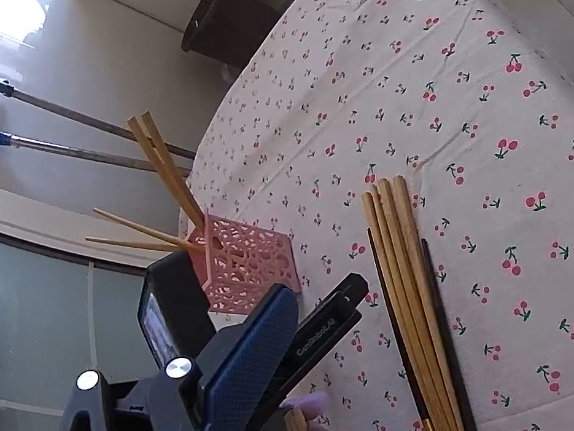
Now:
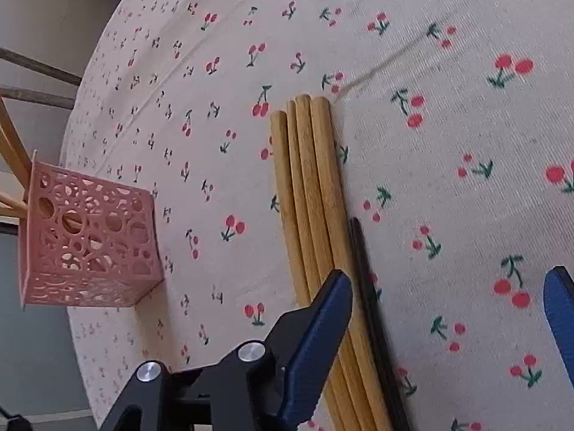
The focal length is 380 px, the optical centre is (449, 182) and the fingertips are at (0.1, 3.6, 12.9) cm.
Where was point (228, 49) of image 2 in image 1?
[340, 139]
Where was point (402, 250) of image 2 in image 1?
[456, 249]
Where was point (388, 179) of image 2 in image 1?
[447, 213]
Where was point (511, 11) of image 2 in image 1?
[505, 112]
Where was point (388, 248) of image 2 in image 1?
[449, 249]
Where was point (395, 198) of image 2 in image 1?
[451, 222]
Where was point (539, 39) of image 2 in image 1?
[521, 127]
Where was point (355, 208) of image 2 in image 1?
[428, 231]
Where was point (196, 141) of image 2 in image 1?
[324, 200]
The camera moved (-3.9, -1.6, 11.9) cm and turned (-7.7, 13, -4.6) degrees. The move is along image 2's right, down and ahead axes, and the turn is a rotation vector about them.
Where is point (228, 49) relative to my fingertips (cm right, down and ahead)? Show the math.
In image 1: (340, 139)
Lens distortion: too large to triangulate
Estimated depth ≈ 19.7 cm
Right of the camera ≈ -13.8 cm
Down from the camera ≈ -8.3 cm
From the fingertips = (right, down, depth) - fingertips = (-13.8, -8.3, 19.7) - (0.1, 3.6, 12.9) = (-13.9, -11.9, 6.8) cm
Would closing now pinch that exact spot? no
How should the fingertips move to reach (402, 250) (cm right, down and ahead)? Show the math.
In image 1: (456, 249)
Lens distortion: small
With the camera's turn undone = (456, 249) rotated by (7.7, -13, 4.6) degrees = (366, 195)
Shift in y = 195 - 250 = -55 px
Pixels from centre = 195 - 182 = 13 px
Depth = (focal length × move down - pixels from centre × move ahead) / shift = (380 × (-1.6) - 13 × 11.9) / (-55) = (-608 - 154.7) / (-55) = -762.7 / (-55) = 13.9 cm
Right of the camera = (x - centre x) × depth / focal length = (402 - 449) × 13.9 / 380 = -1.7 cm
Down from the camera = (y - centre y) × depth / focal length = (250 - 182) × 13.9 / 380 = 2.5 cm
From the fingertips = (right, down, depth) - fingertips = (-1.7, 2.5, 13.9) - (0.1, 3.6, 12.9) = (-1.8, -1.1, 1.0) cm
Would closing now pinch that exact spot? maybe
